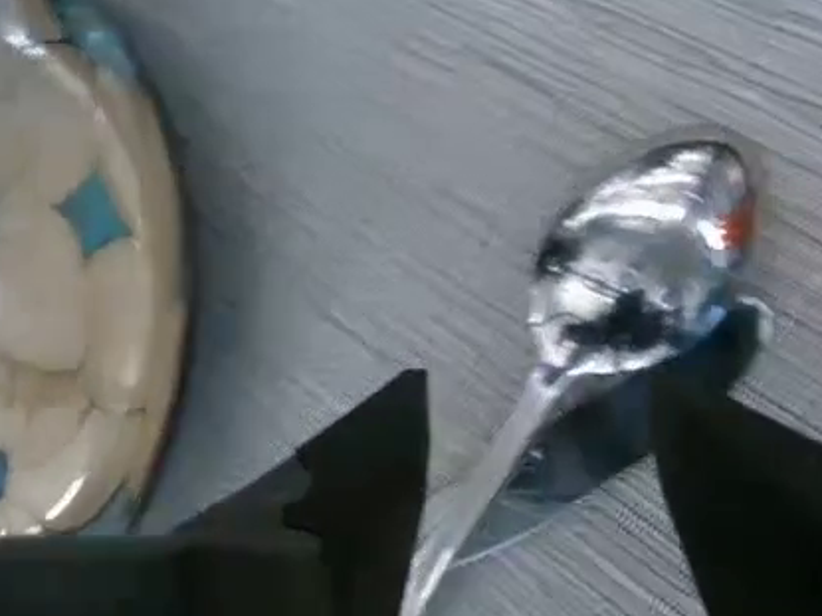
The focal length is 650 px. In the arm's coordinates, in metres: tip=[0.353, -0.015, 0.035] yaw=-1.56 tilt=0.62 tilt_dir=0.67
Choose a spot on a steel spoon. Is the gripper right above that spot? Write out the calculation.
Steel spoon: at (650, 272)
Spot straight below the gripper: (601, 393)
Error right in the picture ≈ 0.011 m
Error up in the picture ≈ 0.027 m
Picture right, in the arm's axes = (cos(yaw), sin(yaw)) = (cos(-1.56), sin(-1.56)) = (0.011, -1.000)
Picture up, in the arm's axes = (-sin(yaw), cos(yaw)) = (1.000, 0.011)
Move = error right * picture right + error up * picture up = 0.011 * (0.011, -1.000) + 0.027 * (1.000, 0.011) = (0.027, -0.011) m
Goal = tip + move = (0.353, -0.015) + (0.027, -0.011) = (0.380, -0.026) m
Distance to move = sqrt(0.027^2 + (-0.011)^2) = 0.029 m
Lined up (within 0.02 m)? 0.029 >= 0.02, so no
